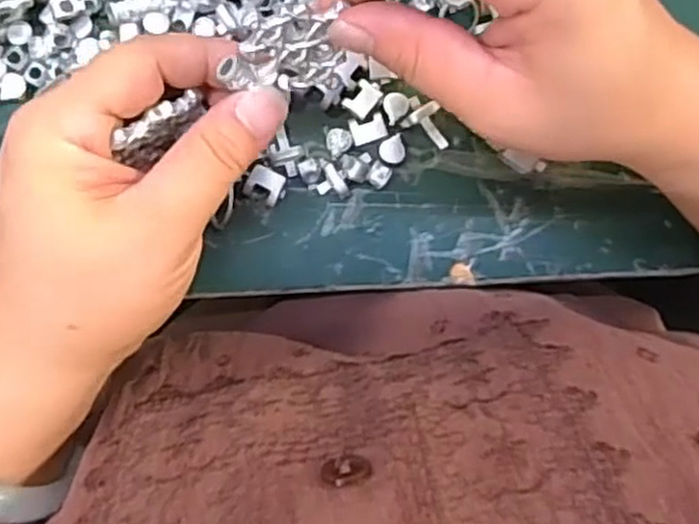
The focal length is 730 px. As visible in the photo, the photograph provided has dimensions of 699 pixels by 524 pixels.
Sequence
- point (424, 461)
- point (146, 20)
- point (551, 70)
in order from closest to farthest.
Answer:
1. point (551, 70)
2. point (424, 461)
3. point (146, 20)

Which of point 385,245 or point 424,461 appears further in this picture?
point 385,245

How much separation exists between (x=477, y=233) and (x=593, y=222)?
4.8 centimetres

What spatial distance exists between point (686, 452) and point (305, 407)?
106 mm

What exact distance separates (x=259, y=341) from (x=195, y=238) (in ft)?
0.25

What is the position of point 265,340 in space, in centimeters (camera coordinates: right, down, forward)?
(-3.2, 2.7, 28.6)

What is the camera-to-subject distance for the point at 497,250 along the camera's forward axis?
0.996 ft

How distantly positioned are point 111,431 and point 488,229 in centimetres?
15.9

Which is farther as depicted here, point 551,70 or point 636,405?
point 636,405

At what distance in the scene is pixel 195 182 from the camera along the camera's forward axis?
21.1cm

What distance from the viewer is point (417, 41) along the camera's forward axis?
197mm

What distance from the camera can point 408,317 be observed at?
0.29 metres

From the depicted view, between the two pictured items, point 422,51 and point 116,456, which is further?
point 116,456

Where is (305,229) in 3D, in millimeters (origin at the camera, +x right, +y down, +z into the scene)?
(-18, -15, 298)

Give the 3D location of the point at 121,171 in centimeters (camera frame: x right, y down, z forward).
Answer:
(-6.7, -2.8, 21.2)

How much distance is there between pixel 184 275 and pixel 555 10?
0.13 meters

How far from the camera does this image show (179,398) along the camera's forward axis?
0.25 metres

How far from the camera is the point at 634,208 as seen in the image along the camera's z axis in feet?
0.99

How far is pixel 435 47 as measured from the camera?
0.647ft

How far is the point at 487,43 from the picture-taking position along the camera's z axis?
0.652 feet

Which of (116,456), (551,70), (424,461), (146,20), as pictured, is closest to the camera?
(551,70)

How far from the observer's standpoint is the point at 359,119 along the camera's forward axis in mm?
288

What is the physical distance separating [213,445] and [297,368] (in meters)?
0.05
